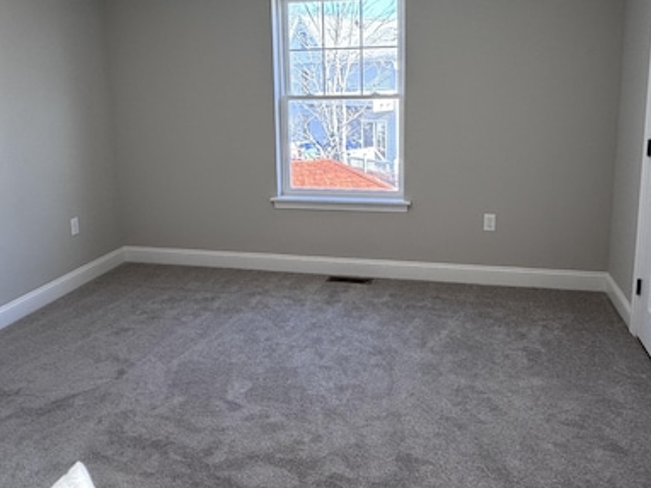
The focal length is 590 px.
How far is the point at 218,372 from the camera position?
2933 mm

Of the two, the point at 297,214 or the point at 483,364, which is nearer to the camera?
the point at 483,364

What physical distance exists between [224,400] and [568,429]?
145cm

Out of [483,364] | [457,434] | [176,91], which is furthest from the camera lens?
[176,91]

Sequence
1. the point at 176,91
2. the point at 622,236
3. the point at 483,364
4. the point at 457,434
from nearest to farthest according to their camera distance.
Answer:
1. the point at 457,434
2. the point at 483,364
3. the point at 622,236
4. the point at 176,91

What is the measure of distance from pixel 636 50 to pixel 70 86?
3.55 m

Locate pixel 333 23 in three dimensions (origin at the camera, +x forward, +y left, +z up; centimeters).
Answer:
(395, -5, 154)

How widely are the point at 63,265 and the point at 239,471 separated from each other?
2.43 m

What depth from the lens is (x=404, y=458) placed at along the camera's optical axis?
227 cm

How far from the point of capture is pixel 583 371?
114 inches

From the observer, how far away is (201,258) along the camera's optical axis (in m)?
4.55

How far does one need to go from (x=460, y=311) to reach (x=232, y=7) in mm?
2563

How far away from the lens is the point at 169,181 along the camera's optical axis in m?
4.44

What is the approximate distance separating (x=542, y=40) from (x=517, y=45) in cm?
15

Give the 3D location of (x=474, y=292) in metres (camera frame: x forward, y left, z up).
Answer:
(3.93, -0.98, -0.31)

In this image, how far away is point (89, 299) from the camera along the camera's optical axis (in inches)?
153

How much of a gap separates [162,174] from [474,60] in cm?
242

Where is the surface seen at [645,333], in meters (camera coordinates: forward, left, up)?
(3.09, -1.63, -0.45)

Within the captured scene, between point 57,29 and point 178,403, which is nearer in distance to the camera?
point 178,403

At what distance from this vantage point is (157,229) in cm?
458

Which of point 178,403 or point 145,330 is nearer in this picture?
point 178,403

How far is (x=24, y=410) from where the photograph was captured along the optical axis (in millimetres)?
2613

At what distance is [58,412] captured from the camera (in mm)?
2593
